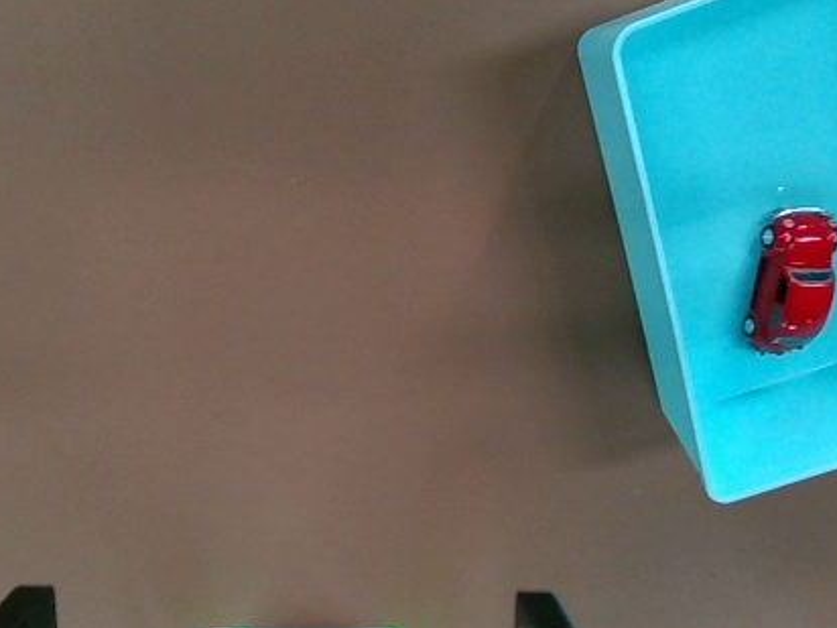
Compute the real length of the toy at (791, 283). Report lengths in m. 0.104 m.
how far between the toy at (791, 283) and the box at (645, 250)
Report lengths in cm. 13.3 cm.
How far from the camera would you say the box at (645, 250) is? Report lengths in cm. 48.6 cm.
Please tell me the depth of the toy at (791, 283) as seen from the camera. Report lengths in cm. 53.8 cm.
